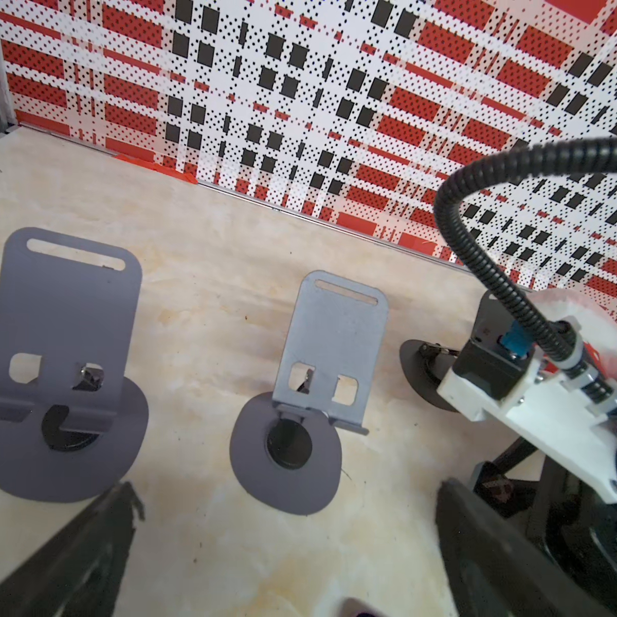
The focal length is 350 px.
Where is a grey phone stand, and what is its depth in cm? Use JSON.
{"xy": [70, 420], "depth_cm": 17.2}
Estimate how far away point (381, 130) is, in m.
0.492
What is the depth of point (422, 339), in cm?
39.7
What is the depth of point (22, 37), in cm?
41.8
